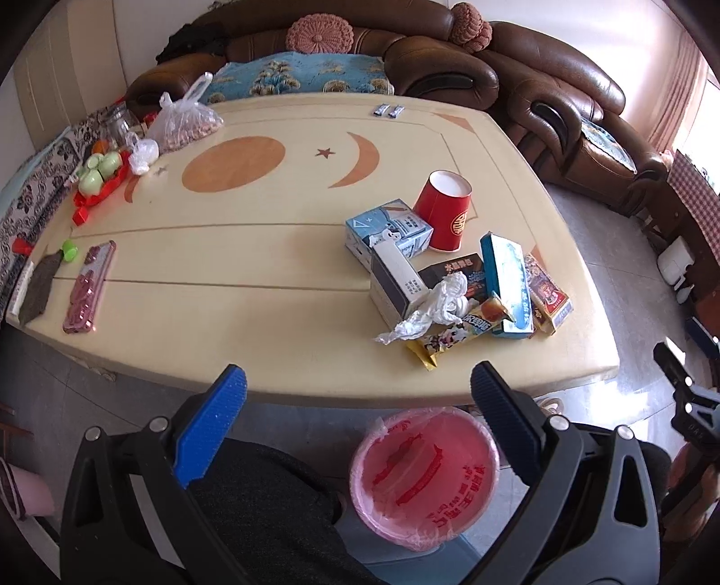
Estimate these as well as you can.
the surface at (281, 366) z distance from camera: 259 millimeters
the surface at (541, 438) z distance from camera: 61 millimeters
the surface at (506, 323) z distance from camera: 254 millimeters
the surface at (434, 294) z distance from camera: 206 millimeters
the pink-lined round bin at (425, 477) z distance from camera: 547 millimeters
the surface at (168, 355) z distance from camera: 251 millimeters
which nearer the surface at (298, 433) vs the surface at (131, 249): the surface at (131, 249)
